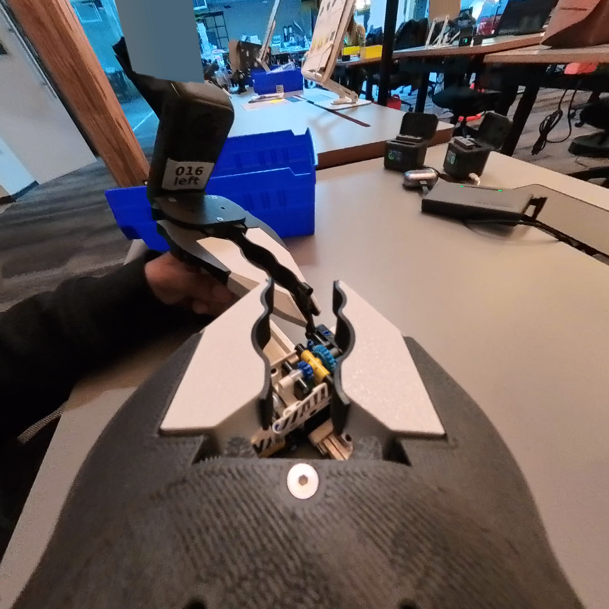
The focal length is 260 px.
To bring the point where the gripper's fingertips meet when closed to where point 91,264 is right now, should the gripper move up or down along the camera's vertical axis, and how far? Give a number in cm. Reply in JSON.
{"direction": "up", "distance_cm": 27.3}

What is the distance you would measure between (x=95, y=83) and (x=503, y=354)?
6.175ft

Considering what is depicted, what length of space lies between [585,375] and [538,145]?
1888 millimetres

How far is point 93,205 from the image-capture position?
2601 mm

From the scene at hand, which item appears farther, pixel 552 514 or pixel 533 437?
pixel 533 437

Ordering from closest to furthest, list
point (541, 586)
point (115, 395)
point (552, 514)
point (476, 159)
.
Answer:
point (541, 586) → point (552, 514) → point (115, 395) → point (476, 159)

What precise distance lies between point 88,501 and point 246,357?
46 millimetres

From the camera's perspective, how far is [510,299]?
26.8 centimetres

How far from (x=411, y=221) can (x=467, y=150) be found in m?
0.19

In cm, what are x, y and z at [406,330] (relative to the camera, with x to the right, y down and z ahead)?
(10.1, 2.6, 25.5)

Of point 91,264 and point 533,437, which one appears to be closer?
point 533,437

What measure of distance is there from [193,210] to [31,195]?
14.729 feet

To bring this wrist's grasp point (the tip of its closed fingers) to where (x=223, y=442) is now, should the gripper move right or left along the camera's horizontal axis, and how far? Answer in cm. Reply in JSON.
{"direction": "left", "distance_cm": 2.0}

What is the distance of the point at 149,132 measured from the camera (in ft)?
14.18

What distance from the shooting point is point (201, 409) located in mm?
67

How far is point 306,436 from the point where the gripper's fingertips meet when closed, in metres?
0.11

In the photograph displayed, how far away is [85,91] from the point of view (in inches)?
48.24

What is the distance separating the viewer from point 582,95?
10.256 feet

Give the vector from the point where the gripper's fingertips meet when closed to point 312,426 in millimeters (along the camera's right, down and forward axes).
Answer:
(6, 99, 24)

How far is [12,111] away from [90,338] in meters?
4.79

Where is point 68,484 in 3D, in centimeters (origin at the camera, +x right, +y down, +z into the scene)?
(-17.5, 13.3, 18.9)

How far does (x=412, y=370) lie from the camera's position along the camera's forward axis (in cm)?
7.9

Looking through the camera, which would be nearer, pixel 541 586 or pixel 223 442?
pixel 541 586

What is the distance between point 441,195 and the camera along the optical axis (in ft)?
1.29

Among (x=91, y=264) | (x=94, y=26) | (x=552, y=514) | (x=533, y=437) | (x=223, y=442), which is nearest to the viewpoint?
(x=223, y=442)

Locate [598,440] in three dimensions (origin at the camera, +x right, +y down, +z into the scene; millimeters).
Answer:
(200, 93, 174)

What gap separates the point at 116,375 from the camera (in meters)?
0.25
